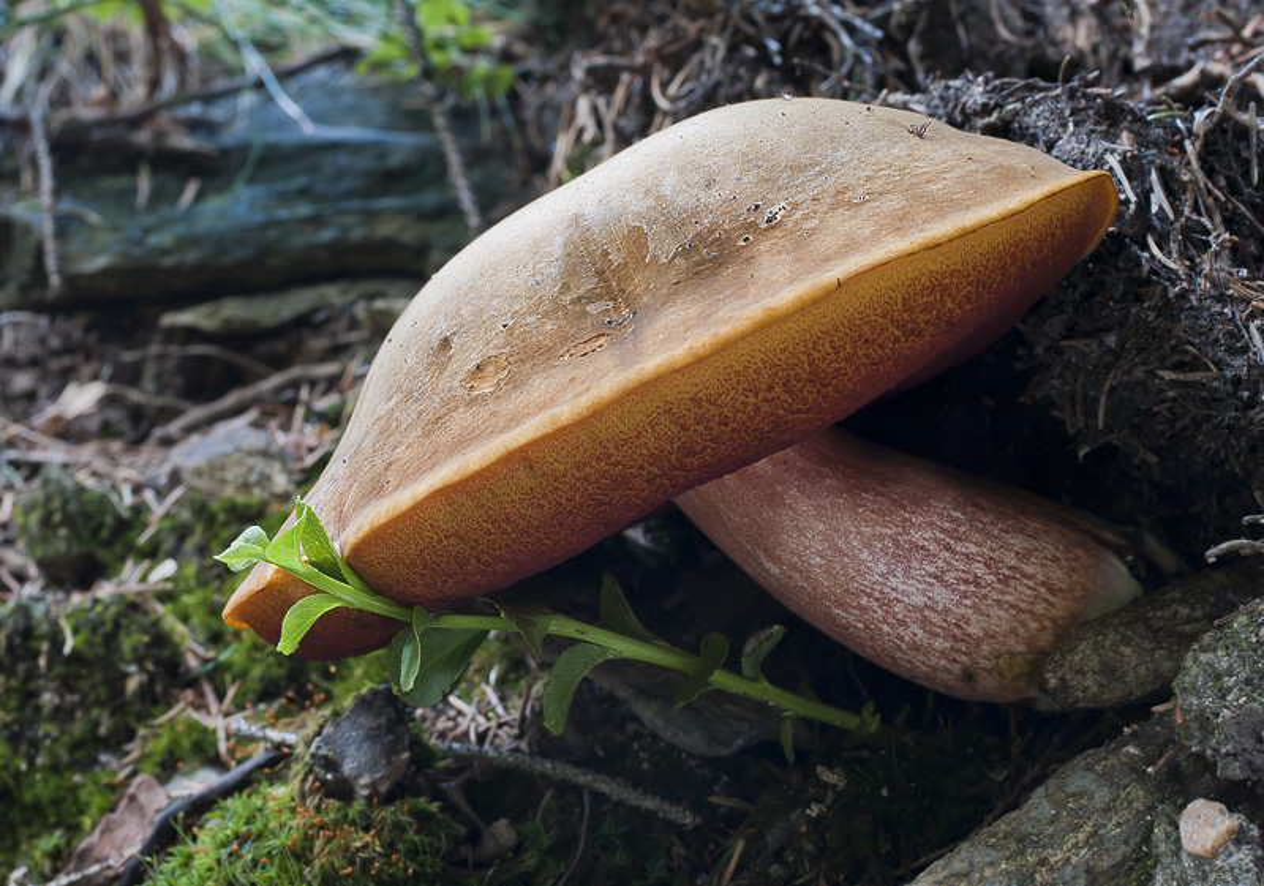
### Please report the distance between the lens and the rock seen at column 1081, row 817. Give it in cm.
about 14.5 centimetres

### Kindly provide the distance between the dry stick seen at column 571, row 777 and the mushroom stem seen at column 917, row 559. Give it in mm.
about 66 millimetres

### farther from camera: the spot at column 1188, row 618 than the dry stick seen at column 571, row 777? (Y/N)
N

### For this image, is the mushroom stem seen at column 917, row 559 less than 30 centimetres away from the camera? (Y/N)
Y

